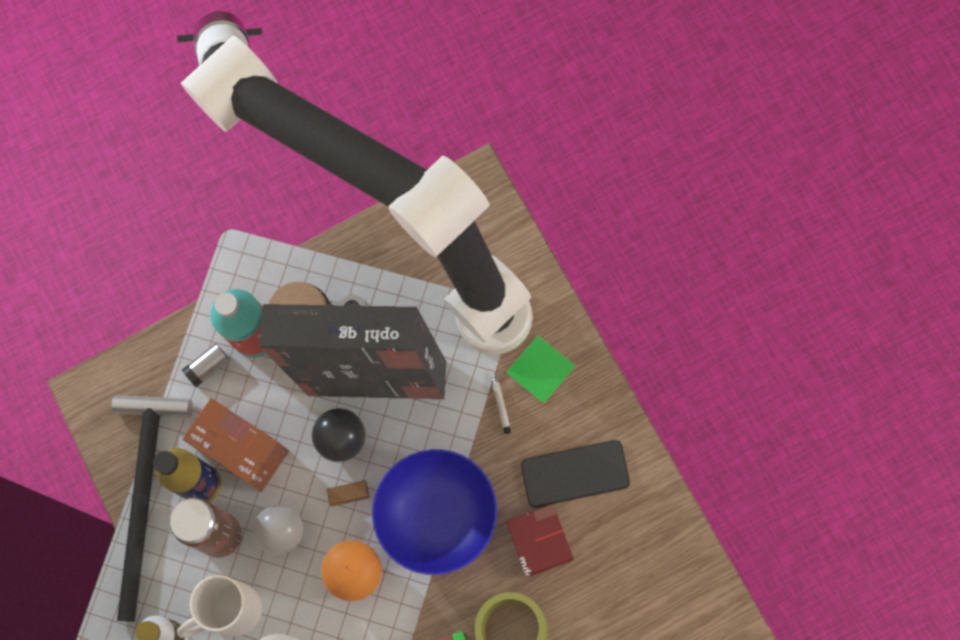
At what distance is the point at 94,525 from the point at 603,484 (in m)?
1.215

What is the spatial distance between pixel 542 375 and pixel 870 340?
1.059 m

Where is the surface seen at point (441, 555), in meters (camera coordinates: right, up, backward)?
(-0.052, -0.319, -2.219)

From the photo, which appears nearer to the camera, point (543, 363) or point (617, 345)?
point (543, 363)

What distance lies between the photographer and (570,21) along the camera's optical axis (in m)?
3.348

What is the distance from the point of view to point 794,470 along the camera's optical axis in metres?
3.062

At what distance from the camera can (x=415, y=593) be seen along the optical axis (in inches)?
87.44

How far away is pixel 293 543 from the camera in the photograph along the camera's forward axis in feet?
7.259

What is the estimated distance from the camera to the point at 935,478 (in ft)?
9.939

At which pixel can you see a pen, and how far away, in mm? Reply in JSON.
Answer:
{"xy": [501, 405], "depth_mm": 2266}

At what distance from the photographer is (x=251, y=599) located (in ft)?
7.173

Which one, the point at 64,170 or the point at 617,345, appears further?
the point at 64,170

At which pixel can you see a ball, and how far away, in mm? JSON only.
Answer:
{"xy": [338, 435], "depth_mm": 2214}

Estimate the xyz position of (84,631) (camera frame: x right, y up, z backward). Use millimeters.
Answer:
(-545, -429, -2257)

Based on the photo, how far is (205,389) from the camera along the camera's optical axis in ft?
7.640

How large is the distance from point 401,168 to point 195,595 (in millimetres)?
657

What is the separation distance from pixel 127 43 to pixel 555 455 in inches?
65.28

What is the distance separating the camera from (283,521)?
2202 mm
